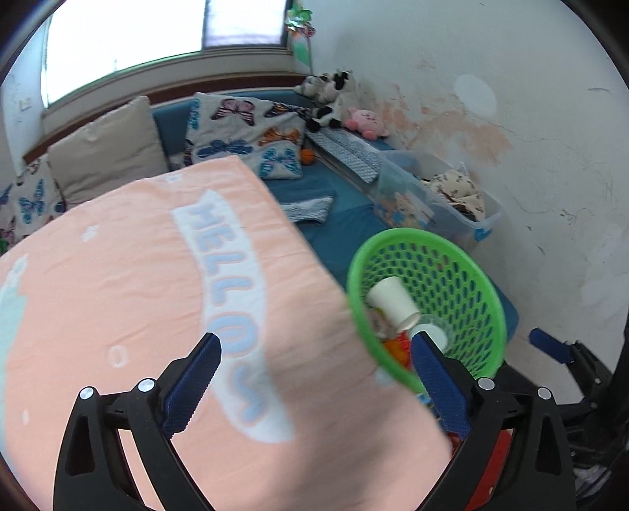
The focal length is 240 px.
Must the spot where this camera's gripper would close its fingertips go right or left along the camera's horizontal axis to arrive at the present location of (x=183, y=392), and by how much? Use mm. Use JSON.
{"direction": "left", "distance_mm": 47}

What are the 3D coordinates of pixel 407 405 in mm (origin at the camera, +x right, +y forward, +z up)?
(94, 202, -140)

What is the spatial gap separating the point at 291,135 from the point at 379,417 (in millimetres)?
1196

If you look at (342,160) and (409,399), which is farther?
(342,160)

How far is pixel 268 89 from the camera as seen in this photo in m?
1.073

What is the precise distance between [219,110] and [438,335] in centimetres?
117.0

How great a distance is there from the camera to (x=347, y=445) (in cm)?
17.4

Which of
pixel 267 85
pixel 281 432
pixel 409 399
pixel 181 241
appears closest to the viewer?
pixel 281 432

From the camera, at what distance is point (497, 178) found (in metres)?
0.640

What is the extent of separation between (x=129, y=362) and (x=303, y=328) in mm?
201

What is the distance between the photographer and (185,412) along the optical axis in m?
0.068

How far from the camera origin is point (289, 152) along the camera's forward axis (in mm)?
1040

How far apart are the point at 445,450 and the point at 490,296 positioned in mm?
261

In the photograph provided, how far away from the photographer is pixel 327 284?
0.952 ft

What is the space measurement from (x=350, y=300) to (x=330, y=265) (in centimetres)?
44.2

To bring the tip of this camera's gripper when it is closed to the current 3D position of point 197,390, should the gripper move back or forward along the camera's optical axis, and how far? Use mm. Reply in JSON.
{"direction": "back", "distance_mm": 50}

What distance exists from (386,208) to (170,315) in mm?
790

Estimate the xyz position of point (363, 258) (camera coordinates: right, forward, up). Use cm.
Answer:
(6.4, 30.9, 1.2)

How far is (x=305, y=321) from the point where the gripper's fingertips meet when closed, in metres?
0.128

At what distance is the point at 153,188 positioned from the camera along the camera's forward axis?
386 mm

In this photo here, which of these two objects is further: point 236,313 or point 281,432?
point 236,313

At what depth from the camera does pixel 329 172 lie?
3.674 feet

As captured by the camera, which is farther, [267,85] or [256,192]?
[267,85]

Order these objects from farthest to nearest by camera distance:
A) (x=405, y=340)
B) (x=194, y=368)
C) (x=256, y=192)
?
1. (x=256, y=192)
2. (x=405, y=340)
3. (x=194, y=368)

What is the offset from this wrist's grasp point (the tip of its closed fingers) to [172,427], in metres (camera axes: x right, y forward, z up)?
(-0.047, -0.074, -0.019)

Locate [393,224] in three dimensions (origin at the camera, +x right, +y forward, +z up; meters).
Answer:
(0.285, 0.837, 0.155)

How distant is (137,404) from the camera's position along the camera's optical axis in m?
0.052
